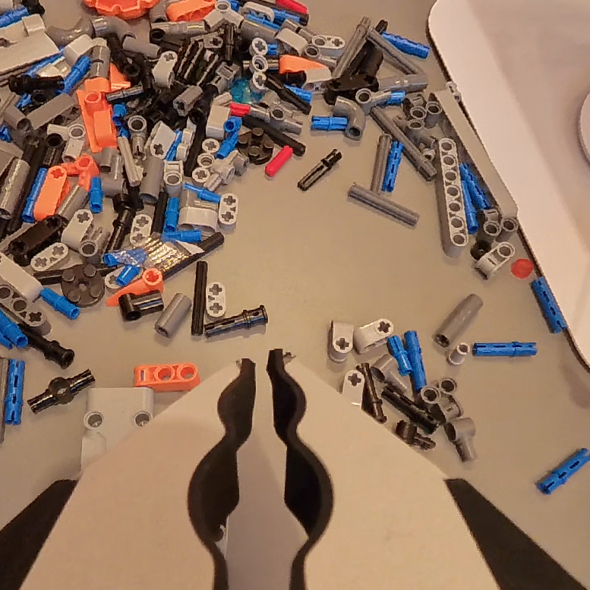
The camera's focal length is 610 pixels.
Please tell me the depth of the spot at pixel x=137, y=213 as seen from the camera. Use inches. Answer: 10.1 in
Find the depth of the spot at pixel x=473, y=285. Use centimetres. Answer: 26.0 cm
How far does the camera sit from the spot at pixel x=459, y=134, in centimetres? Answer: 29.1 cm
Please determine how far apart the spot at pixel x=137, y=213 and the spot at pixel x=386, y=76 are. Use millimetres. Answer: 138 mm
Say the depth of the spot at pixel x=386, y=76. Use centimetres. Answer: 31.6 cm
